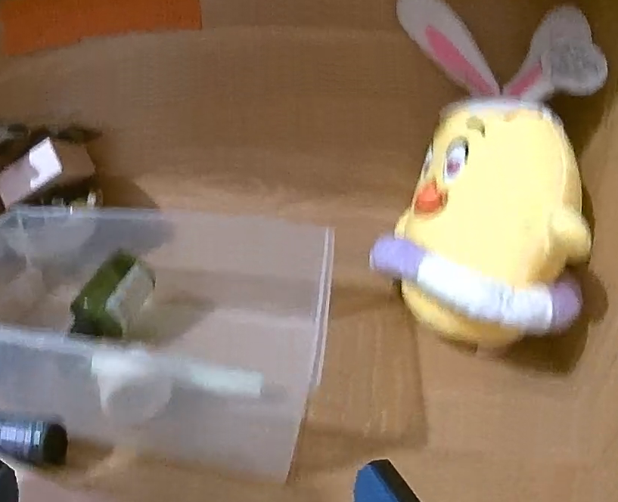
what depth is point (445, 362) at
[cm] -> 32.1 centimetres
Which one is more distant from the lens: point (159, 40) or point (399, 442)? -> Point (159, 40)
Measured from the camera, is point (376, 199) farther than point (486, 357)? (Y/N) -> Y
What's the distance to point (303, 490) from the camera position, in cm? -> 21.2 centimetres
